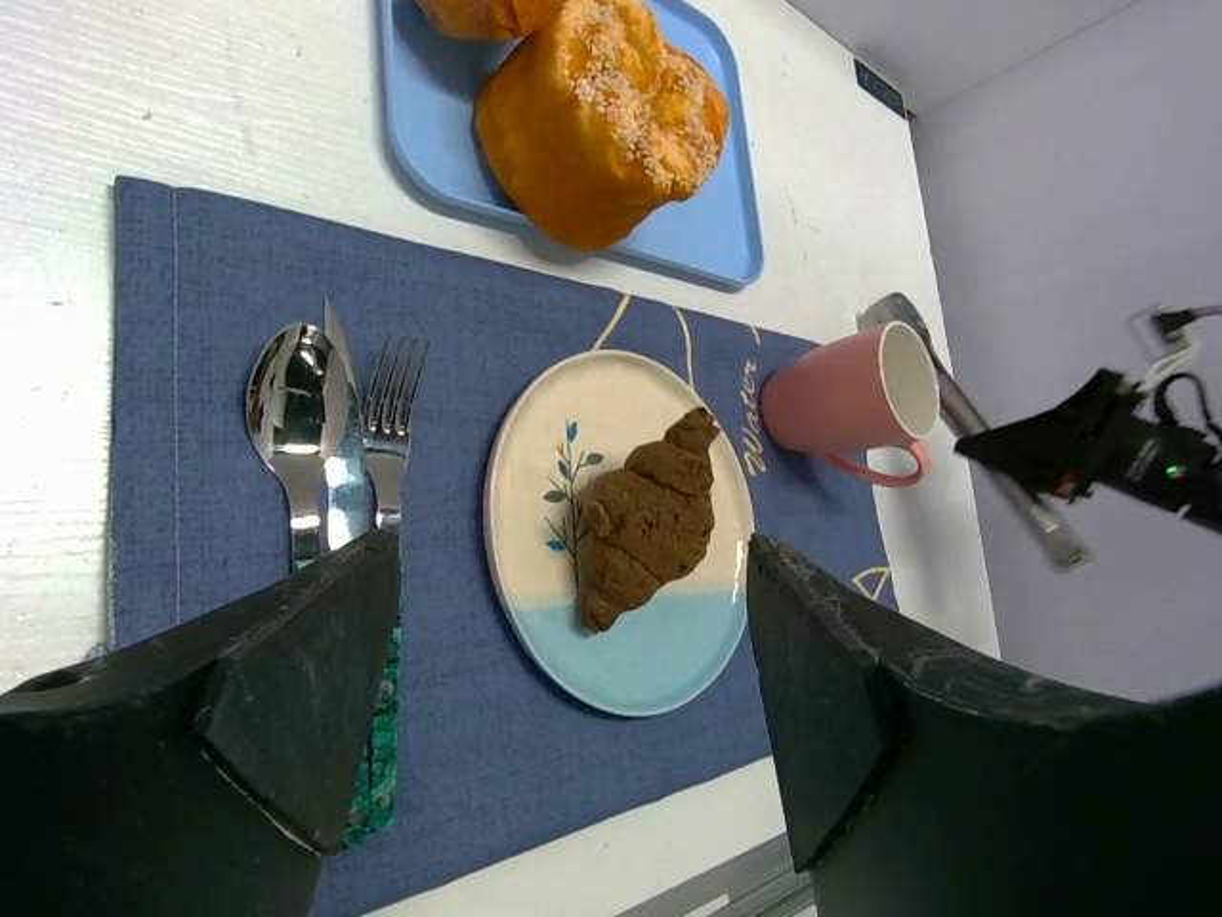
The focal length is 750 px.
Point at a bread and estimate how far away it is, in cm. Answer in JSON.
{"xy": [652, 520], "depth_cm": 37.6}
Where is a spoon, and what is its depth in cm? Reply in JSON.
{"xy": [289, 411], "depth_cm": 30.1}
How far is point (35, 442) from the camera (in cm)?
26.0
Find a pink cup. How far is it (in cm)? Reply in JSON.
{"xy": [850, 390], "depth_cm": 49.0}
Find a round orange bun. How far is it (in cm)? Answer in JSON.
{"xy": [594, 121], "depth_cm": 35.5}
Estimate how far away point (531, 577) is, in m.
0.381
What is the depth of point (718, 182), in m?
0.565
